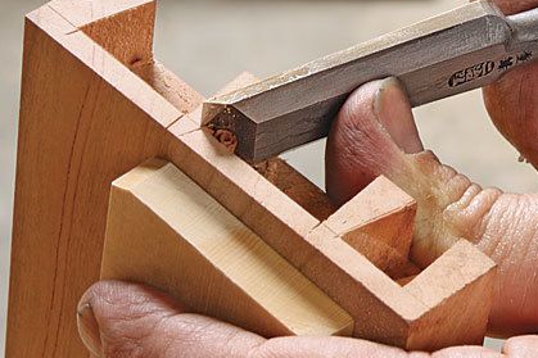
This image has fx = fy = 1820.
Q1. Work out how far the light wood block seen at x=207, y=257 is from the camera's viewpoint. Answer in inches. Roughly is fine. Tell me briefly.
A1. Somewhere near 13 in.

